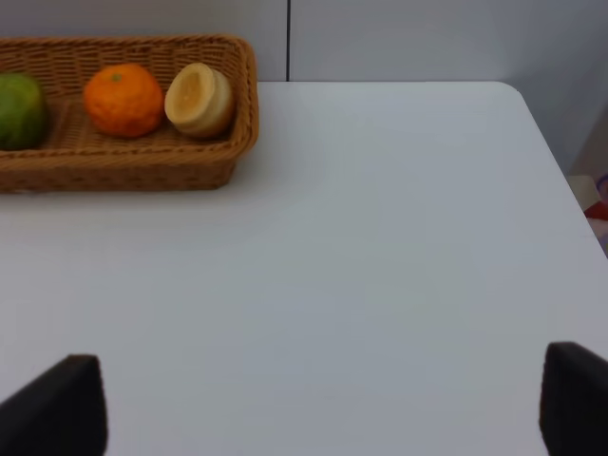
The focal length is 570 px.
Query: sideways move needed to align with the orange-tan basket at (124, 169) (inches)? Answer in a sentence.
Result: Relative to the jaws, the side-to-side position of the orange-tan basket is 6.3 inches left.
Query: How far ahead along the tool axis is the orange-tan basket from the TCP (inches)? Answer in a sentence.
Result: Along the tool axis, the orange-tan basket sits beyond the tool tip by 15.5 inches.
